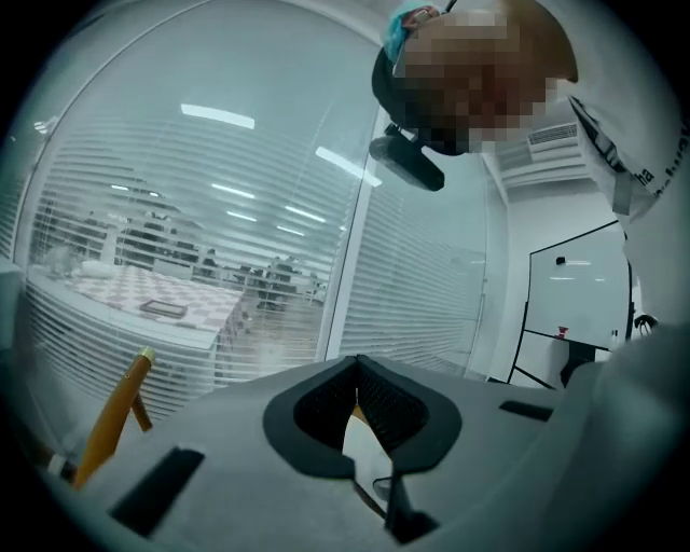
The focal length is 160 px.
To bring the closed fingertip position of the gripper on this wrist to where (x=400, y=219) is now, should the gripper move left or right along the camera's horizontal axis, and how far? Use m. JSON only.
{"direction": "right", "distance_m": 0.159}

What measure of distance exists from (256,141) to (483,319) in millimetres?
1563

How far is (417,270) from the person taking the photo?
56.9 cm

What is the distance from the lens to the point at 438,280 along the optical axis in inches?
25.45

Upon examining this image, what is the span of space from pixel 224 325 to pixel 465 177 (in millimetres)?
1333

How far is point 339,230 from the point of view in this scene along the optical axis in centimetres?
40.3

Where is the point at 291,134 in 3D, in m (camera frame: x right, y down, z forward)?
(-0.148, -0.352, 0.319)

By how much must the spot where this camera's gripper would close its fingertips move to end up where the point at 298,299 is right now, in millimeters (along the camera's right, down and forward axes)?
(-128, 4, 250)

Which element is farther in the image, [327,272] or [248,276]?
[327,272]

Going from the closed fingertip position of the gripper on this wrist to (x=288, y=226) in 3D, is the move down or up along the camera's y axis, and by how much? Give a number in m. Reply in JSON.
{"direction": "up", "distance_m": 0.159}

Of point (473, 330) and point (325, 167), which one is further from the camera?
point (473, 330)

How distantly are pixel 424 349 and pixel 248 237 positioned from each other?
2.425ft

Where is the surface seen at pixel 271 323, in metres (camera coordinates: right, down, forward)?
(-0.176, 0.111, 0.331)

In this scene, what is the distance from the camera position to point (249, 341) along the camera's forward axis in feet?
1.013

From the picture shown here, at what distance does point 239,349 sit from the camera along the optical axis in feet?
0.975

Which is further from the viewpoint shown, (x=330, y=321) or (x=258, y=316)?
(x=330, y=321)

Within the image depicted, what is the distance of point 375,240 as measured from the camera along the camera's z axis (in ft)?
1.521

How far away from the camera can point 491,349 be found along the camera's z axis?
1.309m

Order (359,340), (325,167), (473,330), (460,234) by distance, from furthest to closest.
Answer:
(473,330) → (460,234) → (359,340) → (325,167)

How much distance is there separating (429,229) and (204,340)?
0.781 metres

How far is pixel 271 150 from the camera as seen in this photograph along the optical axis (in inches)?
11.84

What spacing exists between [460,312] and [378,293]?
0.632 meters

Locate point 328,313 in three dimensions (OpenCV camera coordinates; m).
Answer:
(-0.055, 0.097, 0.394)

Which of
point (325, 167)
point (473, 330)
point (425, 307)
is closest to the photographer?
point (325, 167)

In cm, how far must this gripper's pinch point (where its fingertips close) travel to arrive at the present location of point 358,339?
36.1

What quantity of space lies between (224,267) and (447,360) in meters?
1.058

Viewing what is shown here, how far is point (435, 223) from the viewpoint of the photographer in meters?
0.622
